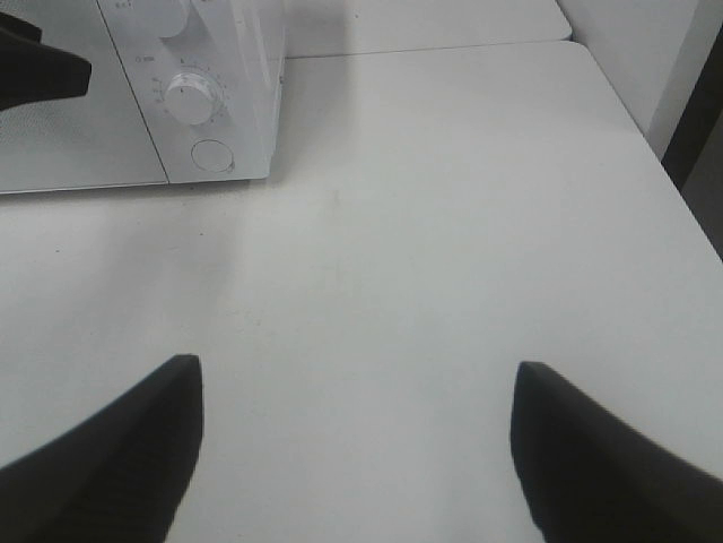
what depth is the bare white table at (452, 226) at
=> Approximately 48.9 cm
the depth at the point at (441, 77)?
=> Approximately 63.9 cm
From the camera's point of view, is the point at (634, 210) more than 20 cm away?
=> Yep
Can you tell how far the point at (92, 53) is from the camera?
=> Approximately 41.8 cm
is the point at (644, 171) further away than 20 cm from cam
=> Yep
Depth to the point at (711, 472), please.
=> Approximately 34.0 cm
